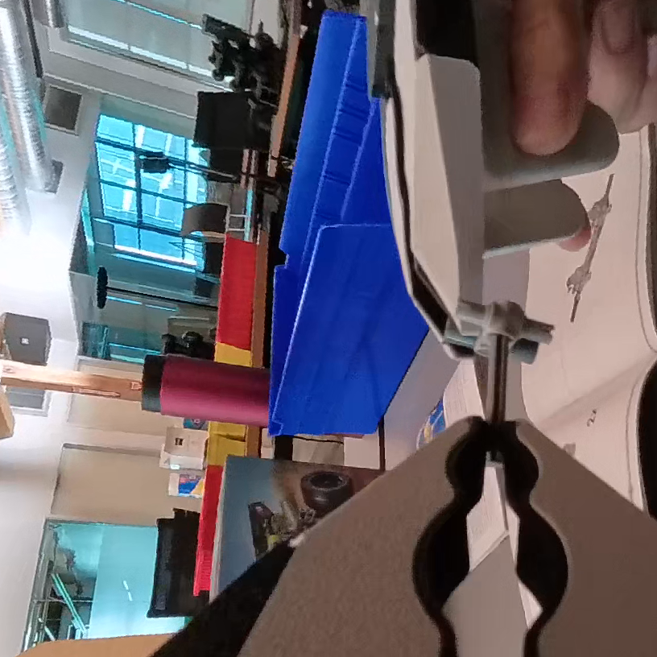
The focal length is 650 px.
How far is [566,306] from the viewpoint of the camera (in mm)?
303

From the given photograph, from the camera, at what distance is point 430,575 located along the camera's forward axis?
0.291ft

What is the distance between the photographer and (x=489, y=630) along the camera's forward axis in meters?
0.33

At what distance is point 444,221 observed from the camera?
167mm

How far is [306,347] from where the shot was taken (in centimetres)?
53.4

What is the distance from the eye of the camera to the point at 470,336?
165 mm
